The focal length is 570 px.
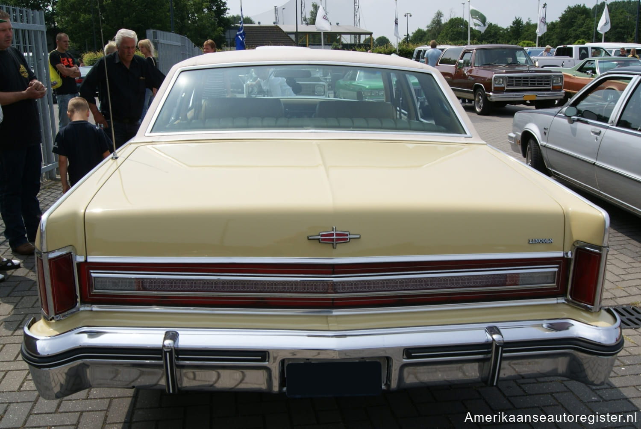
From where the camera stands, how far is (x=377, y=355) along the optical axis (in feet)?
7.07

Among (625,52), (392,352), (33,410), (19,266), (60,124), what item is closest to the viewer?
(392,352)

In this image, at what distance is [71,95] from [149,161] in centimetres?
754

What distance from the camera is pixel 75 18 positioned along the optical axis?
1485 inches

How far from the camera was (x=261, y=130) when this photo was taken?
3.33m

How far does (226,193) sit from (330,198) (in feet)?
1.40

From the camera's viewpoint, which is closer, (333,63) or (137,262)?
(137,262)

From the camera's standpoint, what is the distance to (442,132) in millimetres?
3523

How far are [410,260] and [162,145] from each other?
1.65 meters

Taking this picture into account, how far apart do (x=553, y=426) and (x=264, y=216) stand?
1.79m

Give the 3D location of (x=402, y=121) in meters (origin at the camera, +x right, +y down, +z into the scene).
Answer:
(0.51, -0.58, 3.58)

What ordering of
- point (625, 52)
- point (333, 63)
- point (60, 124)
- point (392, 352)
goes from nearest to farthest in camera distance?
point (392, 352) < point (333, 63) < point (60, 124) < point (625, 52)

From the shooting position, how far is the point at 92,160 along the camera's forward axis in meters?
5.07

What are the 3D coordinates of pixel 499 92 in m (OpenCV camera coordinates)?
(4.85, -3.32, 15.45)

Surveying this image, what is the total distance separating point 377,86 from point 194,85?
1257 mm

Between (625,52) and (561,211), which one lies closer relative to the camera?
(561,211)

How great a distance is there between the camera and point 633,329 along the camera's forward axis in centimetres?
379

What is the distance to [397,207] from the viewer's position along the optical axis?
7.30 ft

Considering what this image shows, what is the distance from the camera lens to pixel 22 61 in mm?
5074

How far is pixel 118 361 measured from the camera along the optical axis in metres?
2.16

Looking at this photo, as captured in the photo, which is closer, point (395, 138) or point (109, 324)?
point (109, 324)

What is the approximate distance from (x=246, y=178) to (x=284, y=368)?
0.83 m

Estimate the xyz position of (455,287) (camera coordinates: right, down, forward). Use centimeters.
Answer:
(55, 30, 231)
